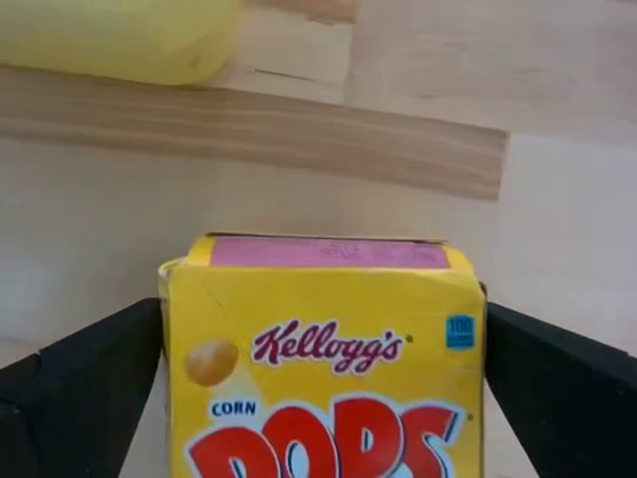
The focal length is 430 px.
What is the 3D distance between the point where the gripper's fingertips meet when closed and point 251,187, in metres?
0.048

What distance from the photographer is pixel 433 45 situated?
0.446 ft

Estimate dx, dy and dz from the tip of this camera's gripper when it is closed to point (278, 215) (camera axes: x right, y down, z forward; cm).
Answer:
(-1.3, -2.7, 2.5)

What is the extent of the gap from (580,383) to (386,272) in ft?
0.128

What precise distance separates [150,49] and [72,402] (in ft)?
0.343

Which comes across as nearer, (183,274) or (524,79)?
(183,274)

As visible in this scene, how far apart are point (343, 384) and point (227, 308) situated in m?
0.030

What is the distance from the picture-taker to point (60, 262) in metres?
0.130

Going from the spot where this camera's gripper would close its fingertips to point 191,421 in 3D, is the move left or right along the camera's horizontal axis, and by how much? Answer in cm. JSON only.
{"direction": "left", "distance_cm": 2.8}

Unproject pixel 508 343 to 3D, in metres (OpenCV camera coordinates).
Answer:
(0.041, 0.023, 0.096)

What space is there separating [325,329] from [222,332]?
0.074 feet

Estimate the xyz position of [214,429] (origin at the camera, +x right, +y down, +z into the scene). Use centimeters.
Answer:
(-2.3, 4.2, 9.3)

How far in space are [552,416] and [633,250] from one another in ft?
0.289

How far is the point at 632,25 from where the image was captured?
0.141 metres

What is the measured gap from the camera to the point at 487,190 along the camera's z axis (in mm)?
140

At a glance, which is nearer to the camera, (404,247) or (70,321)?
(404,247)

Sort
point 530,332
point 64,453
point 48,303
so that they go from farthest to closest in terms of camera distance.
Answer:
point 48,303 > point 530,332 > point 64,453

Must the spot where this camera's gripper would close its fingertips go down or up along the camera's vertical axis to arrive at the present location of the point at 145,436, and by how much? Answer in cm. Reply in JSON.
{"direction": "down", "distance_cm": 4.5}

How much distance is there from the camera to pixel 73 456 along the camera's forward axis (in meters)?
0.067

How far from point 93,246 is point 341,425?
0.306 feet

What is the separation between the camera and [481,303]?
9.7 cm

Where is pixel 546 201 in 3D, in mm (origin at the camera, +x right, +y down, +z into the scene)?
(71, -12, 142)

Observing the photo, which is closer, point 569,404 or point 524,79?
point 569,404

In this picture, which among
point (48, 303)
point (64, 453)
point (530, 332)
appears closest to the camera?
point (64, 453)

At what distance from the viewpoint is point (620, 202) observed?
0.144m

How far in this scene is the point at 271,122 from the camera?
5.25 inches

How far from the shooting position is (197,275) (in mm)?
93
